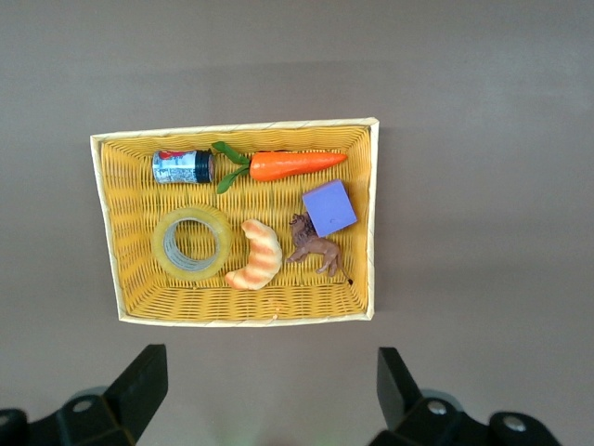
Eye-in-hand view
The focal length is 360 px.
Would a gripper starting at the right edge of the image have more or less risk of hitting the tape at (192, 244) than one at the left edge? less
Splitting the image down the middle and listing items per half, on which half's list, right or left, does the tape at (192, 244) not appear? right
